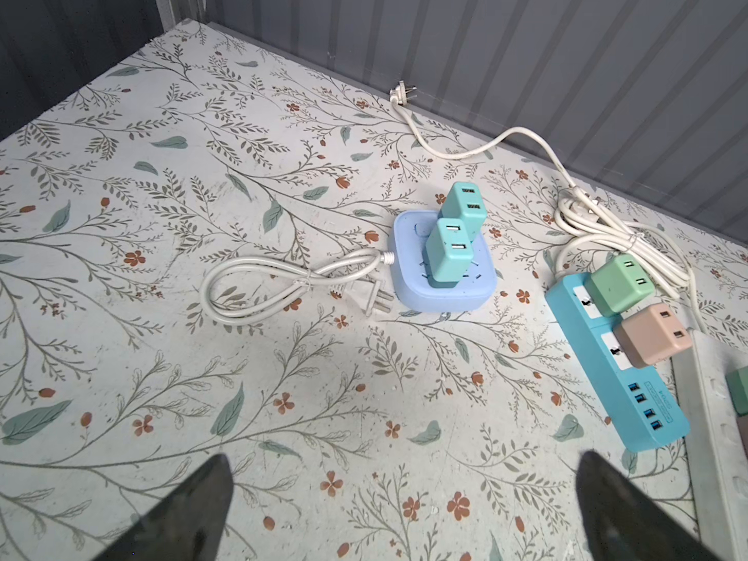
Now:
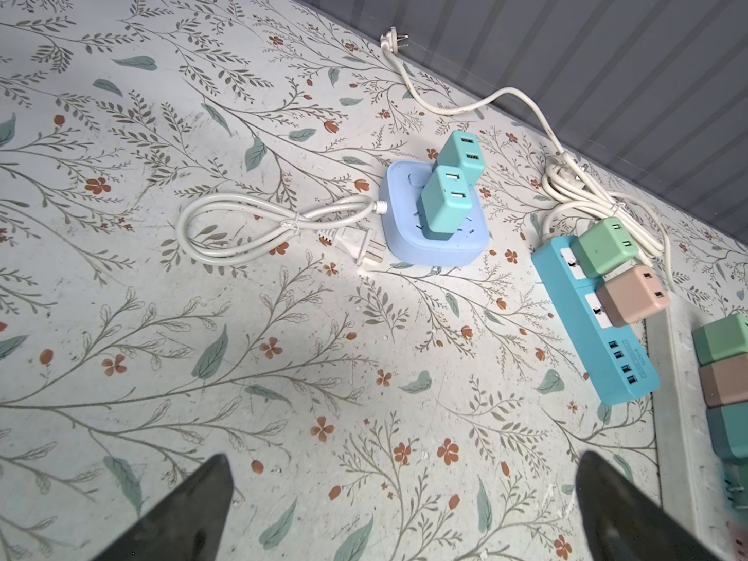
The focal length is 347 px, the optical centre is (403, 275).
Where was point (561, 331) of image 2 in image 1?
[578, 373]
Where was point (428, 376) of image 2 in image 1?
[438, 426]
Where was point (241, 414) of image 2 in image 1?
[254, 470]
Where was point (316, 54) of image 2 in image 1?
[329, 116]
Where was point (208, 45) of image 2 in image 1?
[232, 119]
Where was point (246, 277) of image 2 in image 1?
[262, 335]
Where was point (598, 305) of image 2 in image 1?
[615, 344]
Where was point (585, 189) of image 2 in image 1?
[600, 222]
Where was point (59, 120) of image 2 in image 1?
[105, 202]
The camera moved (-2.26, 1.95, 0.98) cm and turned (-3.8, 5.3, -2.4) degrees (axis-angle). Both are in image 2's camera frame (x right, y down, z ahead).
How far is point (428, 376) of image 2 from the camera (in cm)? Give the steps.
In image 1: (438, 426)
Lens distortion: small, but non-square pixels can throw off triangulation
Estimated depth: about 27.5 cm
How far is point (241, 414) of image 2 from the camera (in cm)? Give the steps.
In image 1: (254, 470)
Lens distortion: small, but non-square pixels can throw off triangulation
Estimated depth: about 21.8 cm
